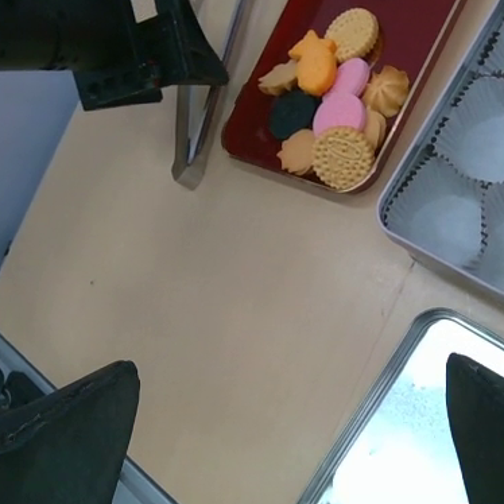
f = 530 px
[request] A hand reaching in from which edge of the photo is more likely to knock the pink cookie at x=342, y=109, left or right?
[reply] right
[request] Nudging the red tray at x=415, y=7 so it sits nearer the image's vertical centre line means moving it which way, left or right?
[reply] left
